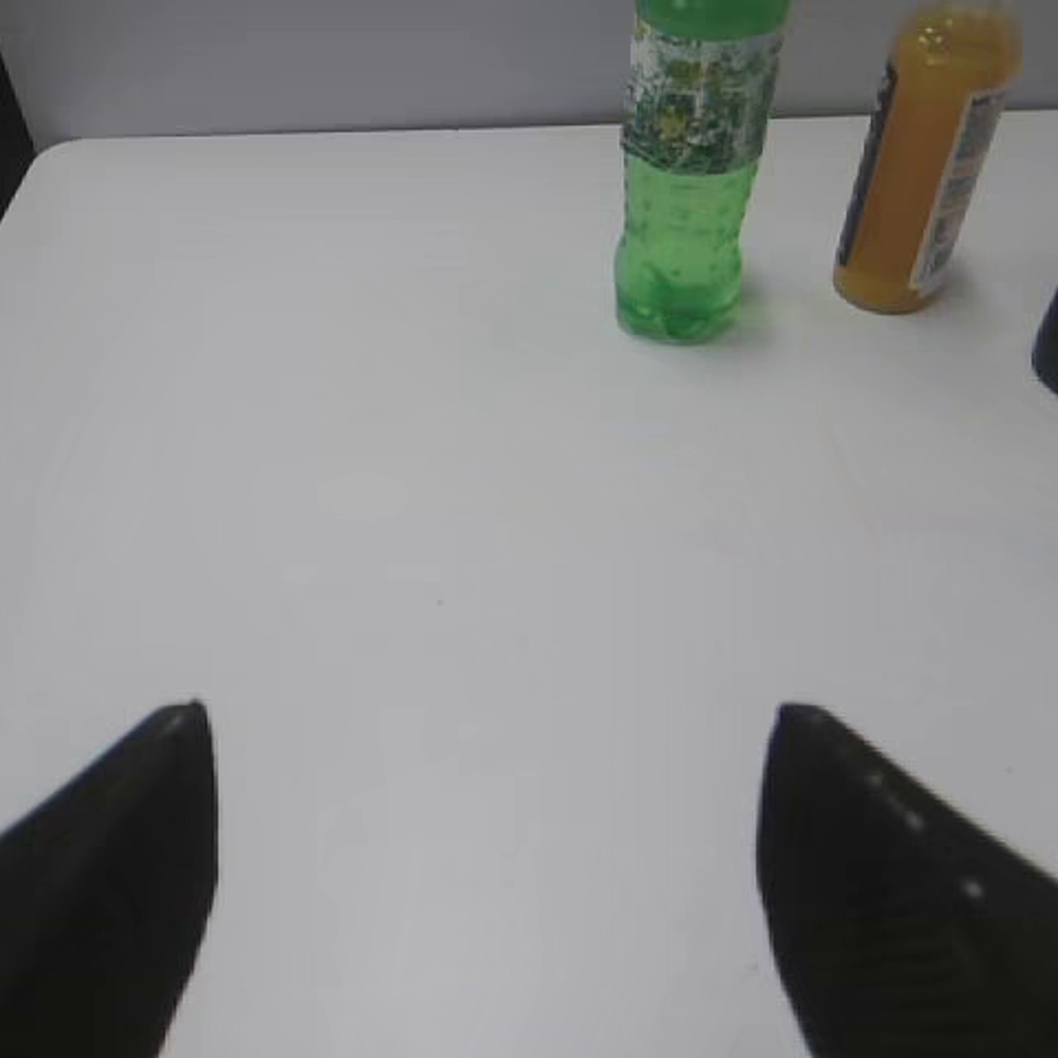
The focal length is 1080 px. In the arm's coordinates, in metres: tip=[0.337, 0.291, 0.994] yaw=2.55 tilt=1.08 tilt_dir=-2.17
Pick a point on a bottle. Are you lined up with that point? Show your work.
Bottle: at (706, 56)
Going straight down, the gripper lands: below the image
Gap right in the image ≈ 0.092 m
Gap up in the image ≈ 0.360 m
Image right, in the arm's axes = (cos(yaw), sin(yaw)) = (cos(2.55), sin(2.55)) = (-0.830, 0.558)
Image up, in the arm's axes = (-sin(yaw), cos(yaw)) = (-0.558, -0.830)
Move = gap right × image right + gap up × image up = 0.092 × (-0.830, 0.558) + 0.360 × (-0.558, -0.830) = (-0.277, -0.247) m
Target = tip + move = (0.337, 0.291) + (-0.277, -0.247) = (0.060, 0.044) m
Length of the move = √((-0.277)² + (-0.247)²) = 0.371 m
Lined up (within 0.02 m)? 0.371 ≥ 0.02, so no
